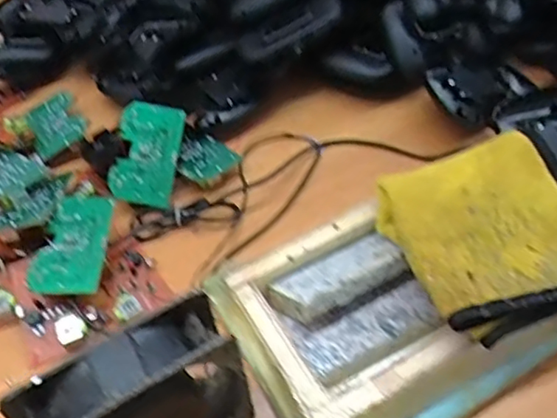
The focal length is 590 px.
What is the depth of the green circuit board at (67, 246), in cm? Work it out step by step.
Endpoints: (80, 194), (60, 295)
Real size ~ 8.4 cm
Size in the image = sqrt((80 - 60)**2 + (295 - 194)**2) = 103 px
Depth = focal length * real size / size in the image = 590 * 8.4 / 103 = 48.1 cm
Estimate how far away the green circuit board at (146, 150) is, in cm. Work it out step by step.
Endpoints: (155, 104), (135, 204)
Real size ~ 9.3 cm
Size in the image = sqrt((155 - 135)**2 + (204 - 104)**2) = 102 px
Depth = focal length * real size / size in the image = 590 * 9.3 / 102 = 53.8 cm
